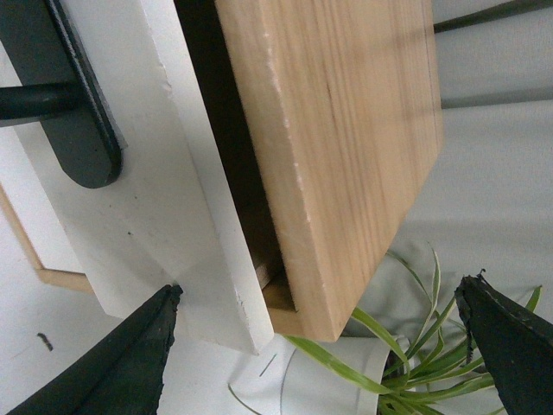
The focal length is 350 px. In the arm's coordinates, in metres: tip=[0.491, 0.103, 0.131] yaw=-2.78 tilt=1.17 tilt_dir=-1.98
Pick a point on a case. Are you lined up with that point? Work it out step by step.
Case: at (346, 130)
Spot straight below the gripper: (303, 288)
Offset right in the picture ≈ 0.010 m
Offset up in the picture ≈ 0.051 m
Picture right, in the arm's axes = (cos(yaw), sin(yaw)) = (cos(-2.78), sin(-2.78)) = (-0.935, -0.354)
Picture up, in the arm's axes = (-sin(yaw), cos(yaw)) = (0.354, -0.935)
Move = offset right · picture right + offset up · picture up = 0.010 · (-0.935, -0.354) + 0.051 · (0.354, -0.935) = (0.009, -0.051) m
Target = tip + move = (0.491, 0.103) + (0.009, -0.051) = (0.500, 0.052) m
Distance to move = √(0.009² + (-0.051)²) = 0.052 m
Lined up (within 0.02 m)? 0.052 ≥ 0.02, so no
